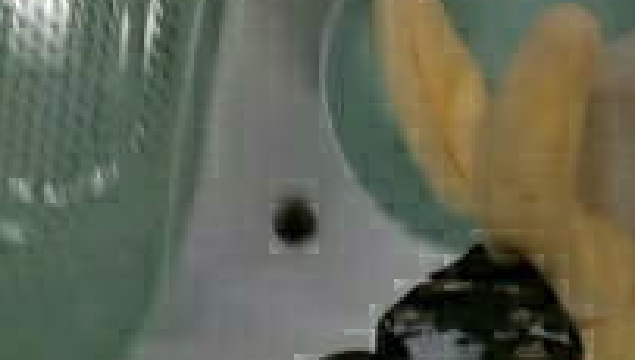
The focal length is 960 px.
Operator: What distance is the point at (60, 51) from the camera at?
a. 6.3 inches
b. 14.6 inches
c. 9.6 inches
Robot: b.
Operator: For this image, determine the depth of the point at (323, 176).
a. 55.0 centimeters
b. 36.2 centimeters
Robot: b.
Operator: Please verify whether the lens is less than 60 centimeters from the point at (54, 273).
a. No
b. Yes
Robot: b.
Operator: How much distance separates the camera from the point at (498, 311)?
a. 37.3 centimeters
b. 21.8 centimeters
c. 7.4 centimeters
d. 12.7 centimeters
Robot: d.
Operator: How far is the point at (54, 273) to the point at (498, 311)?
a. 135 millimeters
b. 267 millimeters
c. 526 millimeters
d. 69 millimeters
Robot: b.
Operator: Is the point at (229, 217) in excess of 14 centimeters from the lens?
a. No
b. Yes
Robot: b.
